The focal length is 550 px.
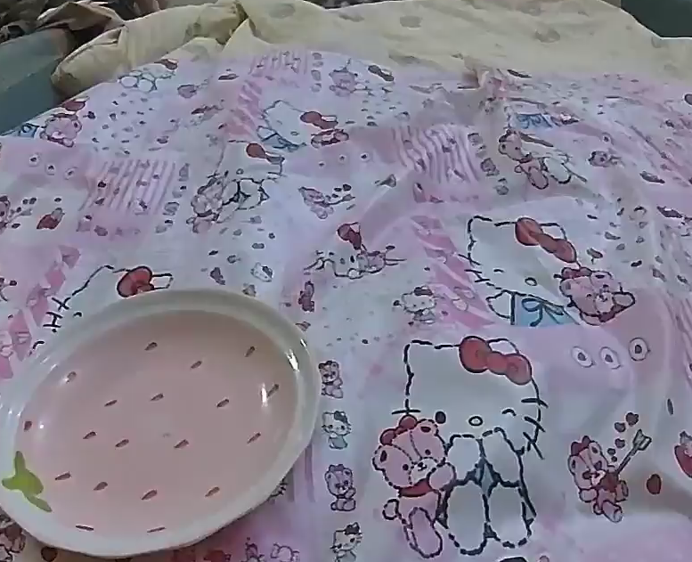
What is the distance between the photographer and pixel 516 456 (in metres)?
0.26

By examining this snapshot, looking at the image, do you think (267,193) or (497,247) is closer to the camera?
(497,247)

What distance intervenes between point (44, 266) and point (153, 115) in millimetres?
312

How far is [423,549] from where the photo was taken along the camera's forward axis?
0.713 feet

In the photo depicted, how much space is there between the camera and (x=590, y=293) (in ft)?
1.20

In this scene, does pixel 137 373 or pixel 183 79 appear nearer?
pixel 137 373

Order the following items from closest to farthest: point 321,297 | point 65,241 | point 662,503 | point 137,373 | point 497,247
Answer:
point 662,503
point 137,373
point 321,297
point 497,247
point 65,241

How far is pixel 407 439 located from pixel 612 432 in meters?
0.12

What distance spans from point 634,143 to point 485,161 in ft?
0.71

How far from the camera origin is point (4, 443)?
264 millimetres

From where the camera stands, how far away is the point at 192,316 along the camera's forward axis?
35.9 centimetres

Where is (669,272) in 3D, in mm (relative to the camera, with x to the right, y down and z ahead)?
(236, -20, 354)

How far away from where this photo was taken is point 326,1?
1.38 m

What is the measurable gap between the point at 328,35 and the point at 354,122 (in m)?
0.31

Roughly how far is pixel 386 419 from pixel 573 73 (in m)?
0.80

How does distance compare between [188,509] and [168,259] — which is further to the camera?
[168,259]

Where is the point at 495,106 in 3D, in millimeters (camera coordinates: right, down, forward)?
(170, -200, 583)

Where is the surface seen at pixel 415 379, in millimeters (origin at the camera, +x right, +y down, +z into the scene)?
(40, 55, 308)

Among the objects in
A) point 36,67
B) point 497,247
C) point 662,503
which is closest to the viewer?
point 662,503

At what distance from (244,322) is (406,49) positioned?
0.78 m

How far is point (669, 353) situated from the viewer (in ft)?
0.99

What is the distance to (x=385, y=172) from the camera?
54.3 centimetres

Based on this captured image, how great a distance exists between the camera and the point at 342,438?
283 millimetres
